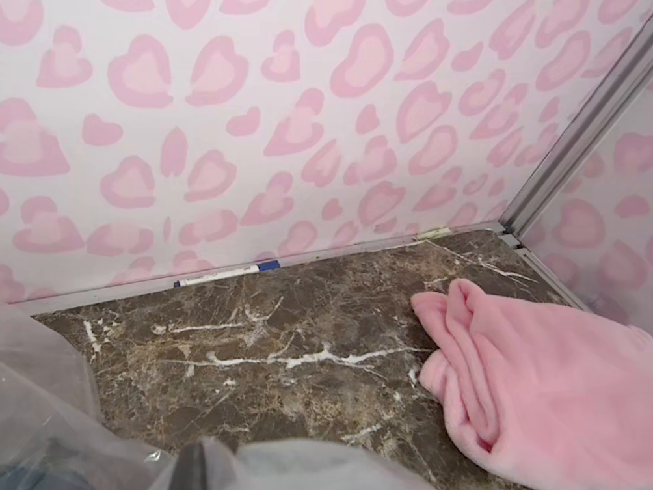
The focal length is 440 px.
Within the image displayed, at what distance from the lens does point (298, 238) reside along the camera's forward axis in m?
0.610

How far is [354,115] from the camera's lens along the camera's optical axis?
51.4 cm

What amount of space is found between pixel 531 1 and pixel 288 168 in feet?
0.998

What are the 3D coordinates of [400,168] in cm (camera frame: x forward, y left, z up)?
(62.0, -8.8, 9.6)

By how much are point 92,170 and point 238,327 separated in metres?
0.228

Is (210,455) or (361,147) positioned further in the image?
(361,147)

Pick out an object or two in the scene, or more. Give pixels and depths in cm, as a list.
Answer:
- pink fleece blanket (562, 394): 52.7 cm
- pen (227, 272): 53.9 cm

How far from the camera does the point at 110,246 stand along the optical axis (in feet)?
1.469

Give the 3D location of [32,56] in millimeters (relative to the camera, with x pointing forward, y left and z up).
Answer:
(288, 227, 138)

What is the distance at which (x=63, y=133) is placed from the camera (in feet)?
1.114

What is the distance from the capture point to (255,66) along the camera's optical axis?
0.406 m

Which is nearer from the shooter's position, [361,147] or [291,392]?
[291,392]

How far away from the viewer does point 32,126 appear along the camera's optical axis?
320 mm

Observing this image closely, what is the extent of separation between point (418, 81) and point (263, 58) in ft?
0.660

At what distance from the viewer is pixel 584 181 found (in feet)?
2.554

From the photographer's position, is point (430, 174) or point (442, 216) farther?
point (442, 216)

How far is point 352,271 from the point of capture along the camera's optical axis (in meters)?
0.617

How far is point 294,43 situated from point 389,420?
362 mm
